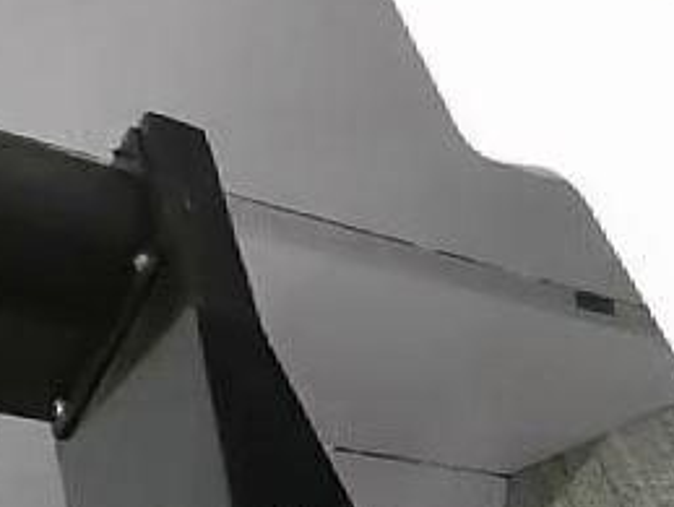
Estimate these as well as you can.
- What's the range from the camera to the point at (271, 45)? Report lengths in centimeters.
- Roughly 105.4 cm.
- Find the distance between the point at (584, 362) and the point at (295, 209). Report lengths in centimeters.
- Around 38.5 cm, point to point.
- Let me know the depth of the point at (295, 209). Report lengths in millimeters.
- That's 1150 mm.
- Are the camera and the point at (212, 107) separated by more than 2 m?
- No
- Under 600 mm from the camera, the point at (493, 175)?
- No
